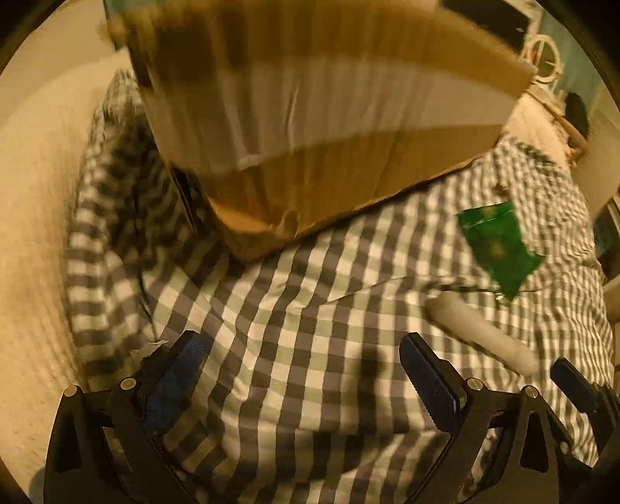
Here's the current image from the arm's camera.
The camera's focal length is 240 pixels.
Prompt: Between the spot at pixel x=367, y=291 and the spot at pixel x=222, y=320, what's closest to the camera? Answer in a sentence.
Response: Of the spot at pixel x=367, y=291 and the spot at pixel x=222, y=320, the lower depth value goes to the spot at pixel x=222, y=320.

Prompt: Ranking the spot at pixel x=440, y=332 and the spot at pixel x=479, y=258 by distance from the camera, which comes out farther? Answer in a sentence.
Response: Between the spot at pixel x=440, y=332 and the spot at pixel x=479, y=258, the object deeper in the scene is the spot at pixel x=479, y=258.

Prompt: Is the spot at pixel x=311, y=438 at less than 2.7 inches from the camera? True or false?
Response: False.

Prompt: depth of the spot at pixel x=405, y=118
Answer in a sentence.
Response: Looking through the camera, the spot at pixel x=405, y=118 is about 3.0 inches away.

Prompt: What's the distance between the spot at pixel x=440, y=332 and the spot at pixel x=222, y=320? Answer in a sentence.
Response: The segment joining the spot at pixel x=440, y=332 and the spot at pixel x=222, y=320 has a length of 5.2 inches.

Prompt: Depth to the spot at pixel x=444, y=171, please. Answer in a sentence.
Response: The camera sees the spot at pixel x=444, y=171 at a depth of 5.5 inches.

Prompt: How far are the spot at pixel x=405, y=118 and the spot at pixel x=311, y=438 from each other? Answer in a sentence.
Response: A straight line from the spot at pixel x=405, y=118 to the spot at pixel x=311, y=438 would be 6.1 inches long.

